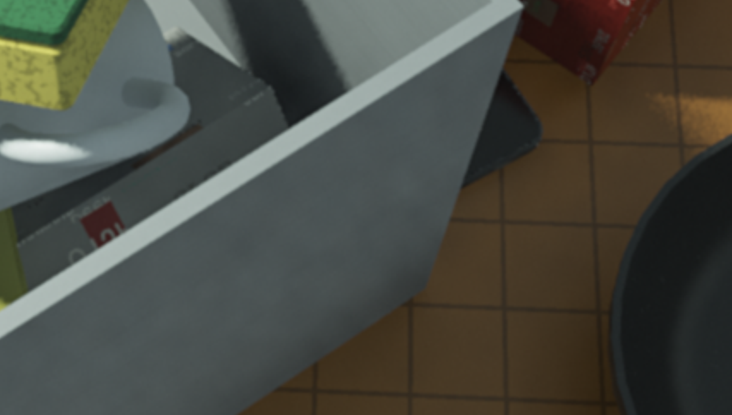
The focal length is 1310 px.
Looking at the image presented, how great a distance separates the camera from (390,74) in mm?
331

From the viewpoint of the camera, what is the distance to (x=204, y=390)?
455mm

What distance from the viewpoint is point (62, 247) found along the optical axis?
1.498 ft

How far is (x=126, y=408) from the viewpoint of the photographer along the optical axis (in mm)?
412

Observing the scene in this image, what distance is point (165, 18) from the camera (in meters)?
0.581

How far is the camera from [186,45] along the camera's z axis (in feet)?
1.730

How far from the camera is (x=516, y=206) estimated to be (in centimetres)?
56.1

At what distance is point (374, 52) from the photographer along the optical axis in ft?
1.409

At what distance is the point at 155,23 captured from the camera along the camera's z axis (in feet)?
1.425
